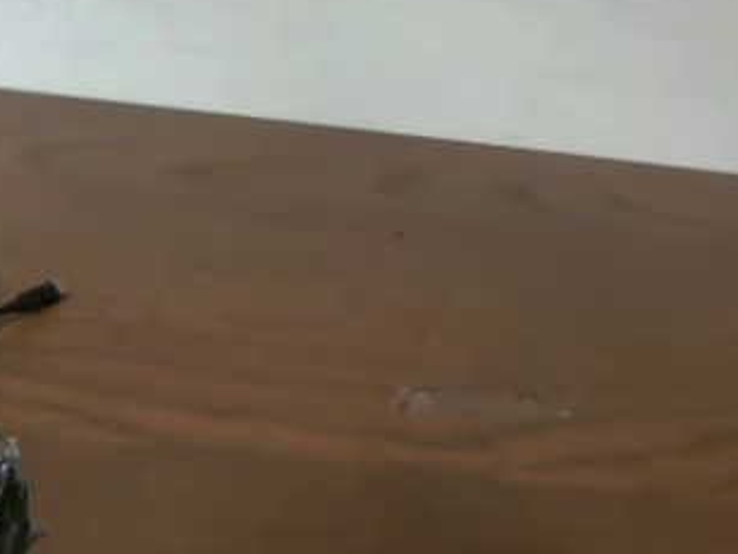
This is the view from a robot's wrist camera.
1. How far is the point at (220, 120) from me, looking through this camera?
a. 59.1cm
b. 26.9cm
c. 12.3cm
a
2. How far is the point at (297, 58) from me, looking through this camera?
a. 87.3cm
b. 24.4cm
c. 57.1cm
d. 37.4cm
c
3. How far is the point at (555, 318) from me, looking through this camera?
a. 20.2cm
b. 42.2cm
b
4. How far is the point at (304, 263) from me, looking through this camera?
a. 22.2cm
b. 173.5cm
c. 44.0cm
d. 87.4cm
c
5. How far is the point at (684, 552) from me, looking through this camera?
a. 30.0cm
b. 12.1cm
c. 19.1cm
a
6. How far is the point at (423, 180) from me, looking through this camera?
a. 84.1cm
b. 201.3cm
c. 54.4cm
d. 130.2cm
c
